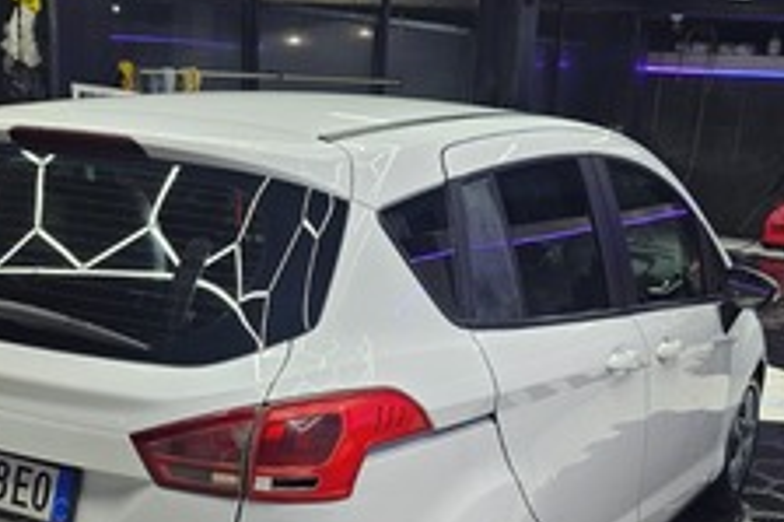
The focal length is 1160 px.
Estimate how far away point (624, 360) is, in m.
2.96
